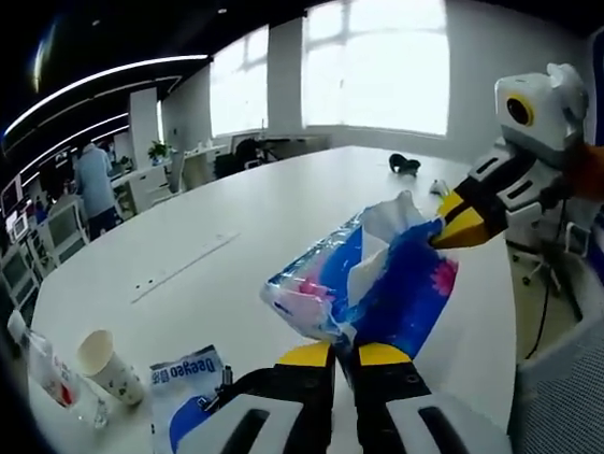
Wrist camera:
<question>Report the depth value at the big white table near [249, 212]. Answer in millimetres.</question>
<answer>637 millimetres</answer>
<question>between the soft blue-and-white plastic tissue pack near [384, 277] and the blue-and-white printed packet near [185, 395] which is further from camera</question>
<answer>The blue-and-white printed packet</answer>
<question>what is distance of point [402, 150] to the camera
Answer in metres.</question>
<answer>2.060 metres</answer>
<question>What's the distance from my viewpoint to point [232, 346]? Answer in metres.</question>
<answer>0.252 metres</answer>
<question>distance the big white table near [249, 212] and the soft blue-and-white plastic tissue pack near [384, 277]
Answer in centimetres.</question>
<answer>55.0 centimetres</answer>
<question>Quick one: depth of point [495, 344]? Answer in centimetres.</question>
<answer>18.5 centimetres</answer>
